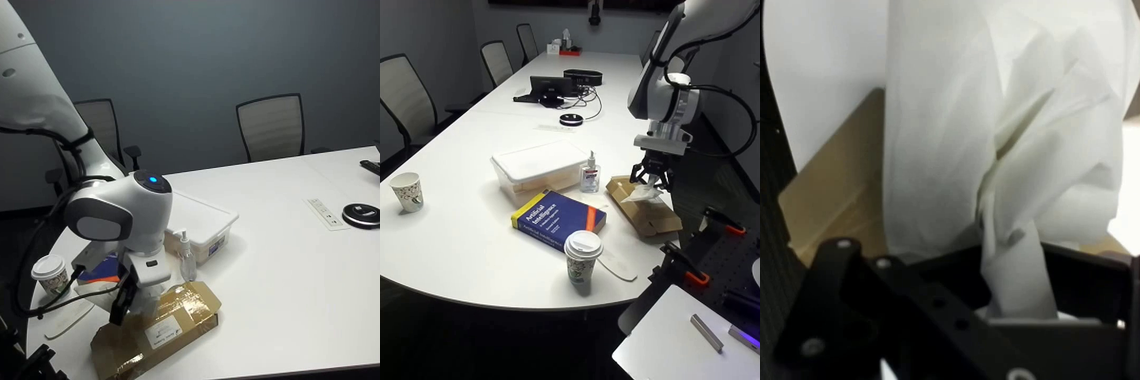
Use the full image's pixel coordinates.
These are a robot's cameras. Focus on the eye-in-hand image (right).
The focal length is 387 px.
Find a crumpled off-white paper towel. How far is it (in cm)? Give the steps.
Location: (1045, 158)
Edges: (883, 154), (1122, 160)
Apparent size = sqrt((1122 - 883)^2 + (160 - 154)^2) = 239 px
Physical size ≈ 8.2 cm
Distance = focal length * physical size / apparent size = 387 * 8.2 / 239 = 13.3 cm
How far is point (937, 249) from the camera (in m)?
0.136
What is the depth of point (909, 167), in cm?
13.1
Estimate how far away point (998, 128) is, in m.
0.127
